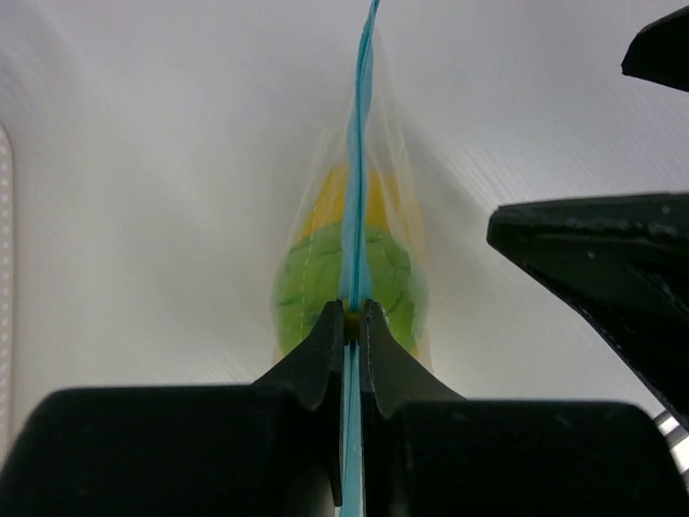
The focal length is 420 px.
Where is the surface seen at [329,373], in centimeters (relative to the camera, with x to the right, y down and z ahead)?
(-0.4, 2.3, 8.5)

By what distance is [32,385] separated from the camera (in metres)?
0.316

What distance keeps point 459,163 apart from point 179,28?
223 mm

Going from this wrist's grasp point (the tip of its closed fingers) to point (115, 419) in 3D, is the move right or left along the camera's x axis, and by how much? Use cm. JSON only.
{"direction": "left", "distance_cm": 2.0}

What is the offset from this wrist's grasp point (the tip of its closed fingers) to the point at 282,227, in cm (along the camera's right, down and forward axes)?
(-5.0, -4.2, 15.6)

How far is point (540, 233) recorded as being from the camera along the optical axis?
82 mm

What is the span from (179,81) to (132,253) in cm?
13.0

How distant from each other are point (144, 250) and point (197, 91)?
122 millimetres

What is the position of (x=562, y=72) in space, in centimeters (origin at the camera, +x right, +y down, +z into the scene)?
(14.9, -13.1, 29.3)

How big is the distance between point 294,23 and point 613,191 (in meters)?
0.256

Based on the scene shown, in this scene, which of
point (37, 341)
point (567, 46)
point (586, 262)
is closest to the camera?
point (586, 262)

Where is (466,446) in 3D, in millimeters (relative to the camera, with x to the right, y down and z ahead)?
(9, 14, 31)

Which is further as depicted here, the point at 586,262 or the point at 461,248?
the point at 461,248

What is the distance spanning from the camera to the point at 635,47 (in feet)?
0.382

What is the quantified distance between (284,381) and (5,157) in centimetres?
32.8

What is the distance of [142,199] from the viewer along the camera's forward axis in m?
0.307

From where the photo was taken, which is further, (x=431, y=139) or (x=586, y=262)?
(x=431, y=139)

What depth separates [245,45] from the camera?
29.8 centimetres

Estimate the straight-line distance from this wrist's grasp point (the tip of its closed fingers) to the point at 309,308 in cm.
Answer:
1.6

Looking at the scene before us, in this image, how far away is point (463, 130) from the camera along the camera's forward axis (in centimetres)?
29.7

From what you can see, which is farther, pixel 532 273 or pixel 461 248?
pixel 461 248

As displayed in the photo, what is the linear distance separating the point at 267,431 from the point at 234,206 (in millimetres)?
287

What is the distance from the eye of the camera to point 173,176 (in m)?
0.305

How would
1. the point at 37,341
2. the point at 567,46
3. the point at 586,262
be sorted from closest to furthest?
the point at 586,262, the point at 567,46, the point at 37,341

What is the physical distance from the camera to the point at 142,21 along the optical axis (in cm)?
30.0

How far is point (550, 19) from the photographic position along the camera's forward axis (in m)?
0.291

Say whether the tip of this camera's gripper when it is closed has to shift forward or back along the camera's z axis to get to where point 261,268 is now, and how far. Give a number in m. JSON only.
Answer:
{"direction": "forward", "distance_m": 0.158}
